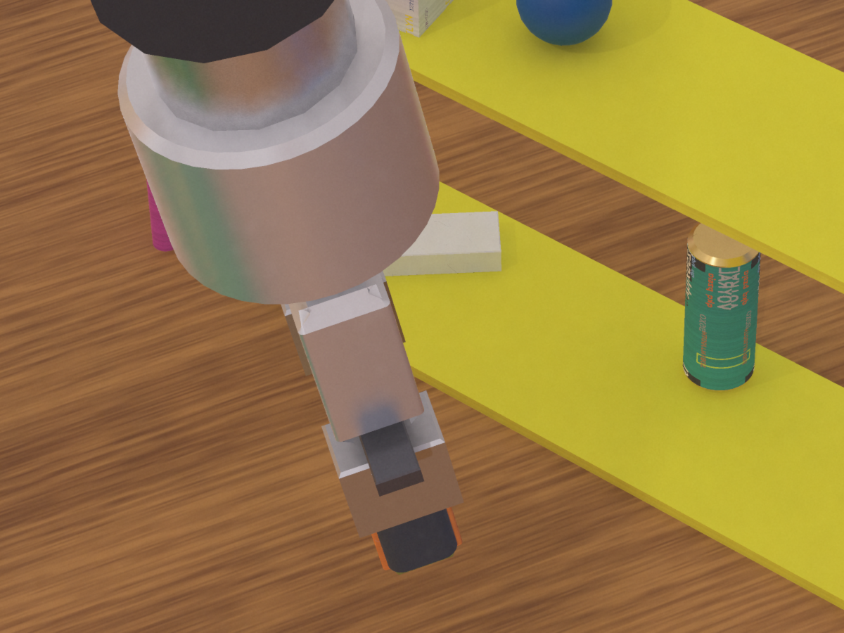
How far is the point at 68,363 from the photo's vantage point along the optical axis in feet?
9.03

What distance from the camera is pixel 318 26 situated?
0.91 m

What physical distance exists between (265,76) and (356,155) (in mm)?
34

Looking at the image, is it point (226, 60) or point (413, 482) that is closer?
point (226, 60)

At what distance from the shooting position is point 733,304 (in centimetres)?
263.7

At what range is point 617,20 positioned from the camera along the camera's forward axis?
2.55m

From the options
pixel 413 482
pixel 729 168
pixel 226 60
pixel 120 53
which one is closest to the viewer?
pixel 226 60

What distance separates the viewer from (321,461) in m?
2.67

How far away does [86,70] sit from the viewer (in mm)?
3000

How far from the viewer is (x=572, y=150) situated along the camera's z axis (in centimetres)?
245.9

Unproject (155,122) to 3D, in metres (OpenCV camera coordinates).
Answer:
(-0.068, -0.049, 0.926)

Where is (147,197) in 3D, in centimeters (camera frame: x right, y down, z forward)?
(-21.7, -9.4, 288.6)

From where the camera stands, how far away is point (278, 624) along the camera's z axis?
256.1 cm

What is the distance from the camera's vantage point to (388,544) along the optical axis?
1036 mm

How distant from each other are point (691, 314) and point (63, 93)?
2.003 ft

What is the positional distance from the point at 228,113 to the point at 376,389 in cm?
10.0

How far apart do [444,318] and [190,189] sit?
184.1 centimetres

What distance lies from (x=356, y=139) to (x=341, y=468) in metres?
0.11

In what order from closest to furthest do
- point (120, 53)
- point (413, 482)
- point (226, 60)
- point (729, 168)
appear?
point (226, 60) < point (413, 482) < point (729, 168) < point (120, 53)

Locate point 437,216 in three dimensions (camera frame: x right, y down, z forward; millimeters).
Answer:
(12, -77, 2816)

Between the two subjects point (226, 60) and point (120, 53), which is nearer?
point (226, 60)

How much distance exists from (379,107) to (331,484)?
1.74 meters
